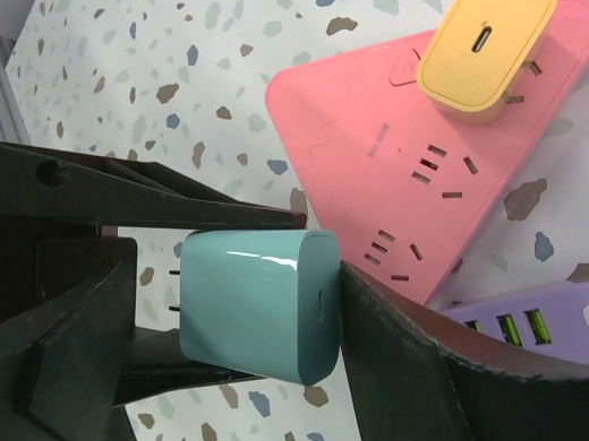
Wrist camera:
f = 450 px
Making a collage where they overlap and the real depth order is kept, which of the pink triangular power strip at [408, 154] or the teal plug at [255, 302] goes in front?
The teal plug
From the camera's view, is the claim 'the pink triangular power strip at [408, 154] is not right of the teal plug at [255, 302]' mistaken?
Yes
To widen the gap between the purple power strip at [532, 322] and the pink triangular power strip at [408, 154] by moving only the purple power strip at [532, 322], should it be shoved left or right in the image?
Right
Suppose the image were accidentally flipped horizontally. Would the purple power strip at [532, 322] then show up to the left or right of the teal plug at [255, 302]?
Left
